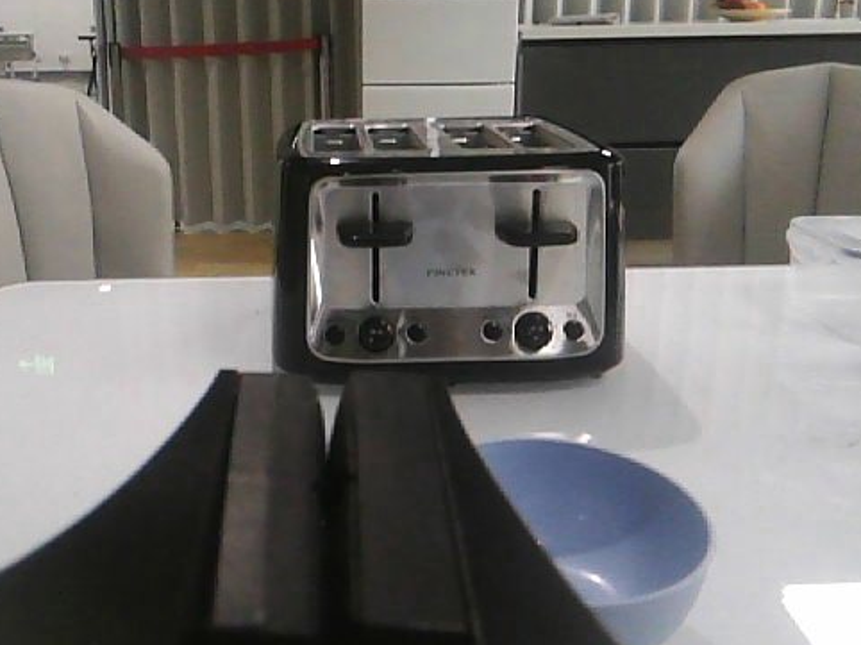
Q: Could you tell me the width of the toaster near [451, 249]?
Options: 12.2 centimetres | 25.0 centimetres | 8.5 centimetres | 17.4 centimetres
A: 25.0 centimetres
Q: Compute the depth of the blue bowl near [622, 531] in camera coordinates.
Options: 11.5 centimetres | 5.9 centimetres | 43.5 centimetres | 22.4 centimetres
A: 43.5 centimetres
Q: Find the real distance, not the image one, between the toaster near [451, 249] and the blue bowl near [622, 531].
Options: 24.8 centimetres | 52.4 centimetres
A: 24.8 centimetres
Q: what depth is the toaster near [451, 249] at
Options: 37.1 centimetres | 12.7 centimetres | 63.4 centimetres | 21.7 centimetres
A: 63.4 centimetres
